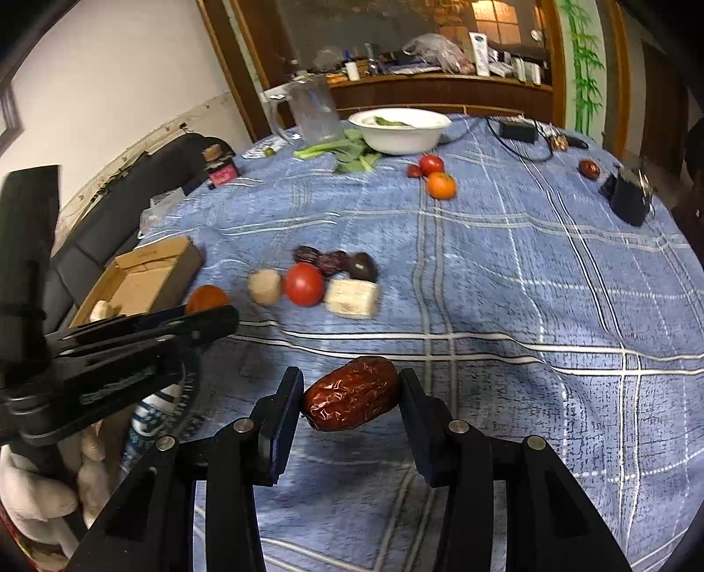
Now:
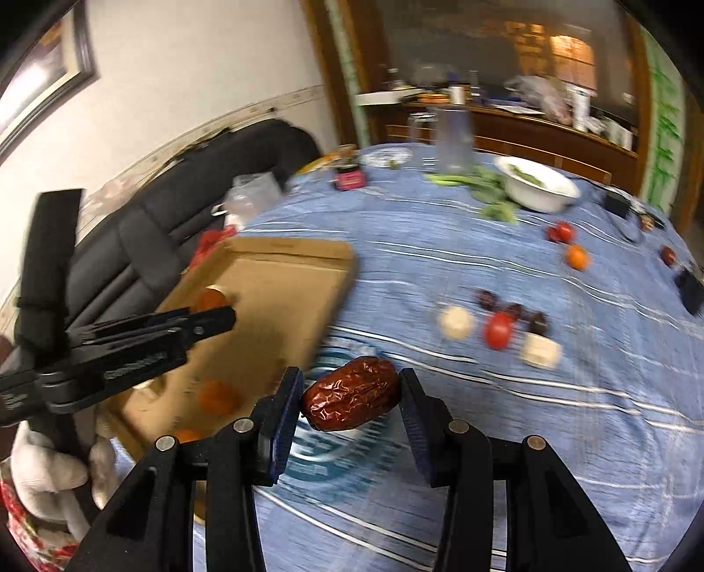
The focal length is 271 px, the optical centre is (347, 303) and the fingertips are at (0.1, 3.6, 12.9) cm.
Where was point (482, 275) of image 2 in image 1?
[317, 232]
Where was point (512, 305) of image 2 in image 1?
[332, 254]
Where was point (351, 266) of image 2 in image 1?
[188, 257]
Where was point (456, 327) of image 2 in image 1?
[260, 291]
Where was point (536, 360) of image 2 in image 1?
[346, 309]
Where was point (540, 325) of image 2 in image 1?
[362, 268]
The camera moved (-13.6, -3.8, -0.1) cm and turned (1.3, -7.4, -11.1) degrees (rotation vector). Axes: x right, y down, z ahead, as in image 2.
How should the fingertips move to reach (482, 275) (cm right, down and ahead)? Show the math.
In image 1: (317, 232)
Lens distortion: too large to triangulate
Depth by eye ≈ 27.5 cm
Right of the camera ≈ 15.1 cm
Down from the camera ≈ -3.1 cm
Offset = (right, down, depth) − fingertips = (15.1, -3.1, 27.5) − (0.1, 3.6, 12.9) = (15.0, -6.7, 14.6) cm
Between the fingers? no
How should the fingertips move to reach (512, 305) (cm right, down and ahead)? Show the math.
In image 1: (332, 254)
Lens distortion: too large to triangulate
Depth by eye ≈ 22.5 cm
Right of the camera ≈ 15.8 cm
Down from the camera ≈ 0.2 cm
Offset = (right, down, depth) − fingertips = (15.8, 0.2, 22.5) − (0.1, 3.6, 12.9) = (15.7, -3.4, 9.6) cm
Between the fingers? no
